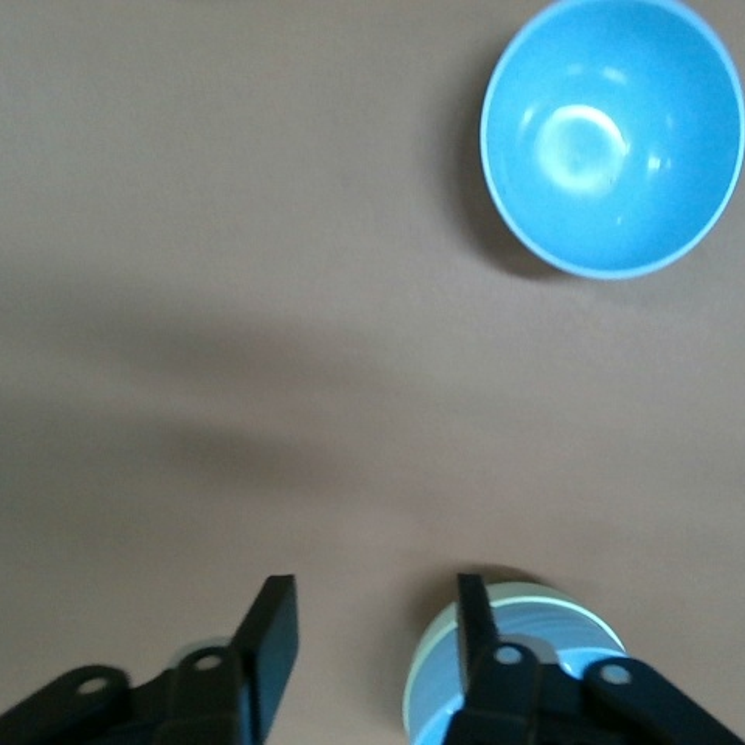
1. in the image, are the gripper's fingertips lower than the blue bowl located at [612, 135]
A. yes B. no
A
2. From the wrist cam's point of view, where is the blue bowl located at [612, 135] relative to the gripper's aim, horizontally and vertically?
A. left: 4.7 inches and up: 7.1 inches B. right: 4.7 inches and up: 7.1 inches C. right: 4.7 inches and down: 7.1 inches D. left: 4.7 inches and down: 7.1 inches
B
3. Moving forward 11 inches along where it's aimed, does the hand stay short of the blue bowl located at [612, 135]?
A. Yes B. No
B
